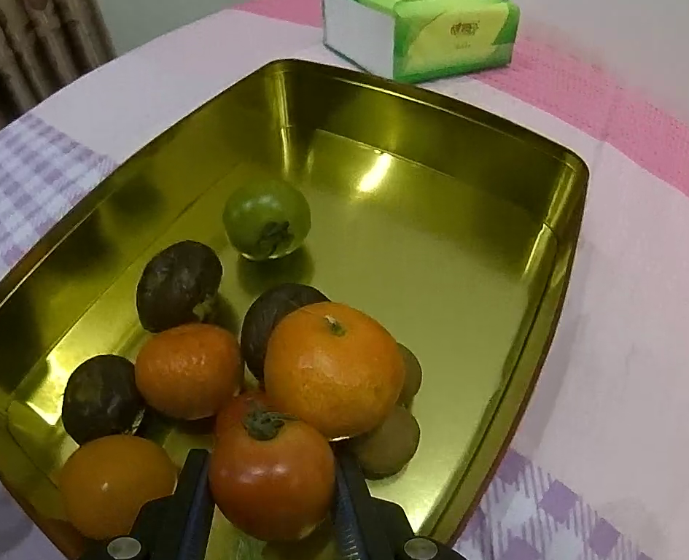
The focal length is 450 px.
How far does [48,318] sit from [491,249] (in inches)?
7.93

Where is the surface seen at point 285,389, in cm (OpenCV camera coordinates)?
(-1.6, 2.9, 11.7)

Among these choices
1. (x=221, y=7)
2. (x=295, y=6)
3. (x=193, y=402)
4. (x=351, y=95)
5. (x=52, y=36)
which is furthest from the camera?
(x=52, y=36)

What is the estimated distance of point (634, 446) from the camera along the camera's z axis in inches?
5.96

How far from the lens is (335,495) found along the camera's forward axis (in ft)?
0.330

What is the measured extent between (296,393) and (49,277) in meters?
0.118

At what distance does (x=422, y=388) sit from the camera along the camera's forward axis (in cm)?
16.4

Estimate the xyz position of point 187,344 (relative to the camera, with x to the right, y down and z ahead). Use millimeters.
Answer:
(-51, 21, 140)

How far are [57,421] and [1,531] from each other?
0.178 ft

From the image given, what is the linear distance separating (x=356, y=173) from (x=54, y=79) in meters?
1.015

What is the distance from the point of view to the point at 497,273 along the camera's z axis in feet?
0.652

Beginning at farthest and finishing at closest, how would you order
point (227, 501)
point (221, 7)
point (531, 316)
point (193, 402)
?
point (221, 7) → point (531, 316) → point (193, 402) → point (227, 501)

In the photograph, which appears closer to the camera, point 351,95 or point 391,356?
point 391,356

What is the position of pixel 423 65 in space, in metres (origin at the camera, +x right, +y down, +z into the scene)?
(0.062, -0.157, 0.300)

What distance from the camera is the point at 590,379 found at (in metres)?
0.170

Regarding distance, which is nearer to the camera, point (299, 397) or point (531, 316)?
point (299, 397)

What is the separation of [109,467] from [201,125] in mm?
160

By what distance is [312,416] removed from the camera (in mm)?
115

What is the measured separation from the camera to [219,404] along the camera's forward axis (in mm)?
139

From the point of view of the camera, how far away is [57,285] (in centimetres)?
16.0

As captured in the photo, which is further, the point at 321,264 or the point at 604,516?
the point at 321,264

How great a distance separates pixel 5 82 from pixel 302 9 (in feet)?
2.556

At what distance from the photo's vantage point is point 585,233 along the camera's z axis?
8.77 inches
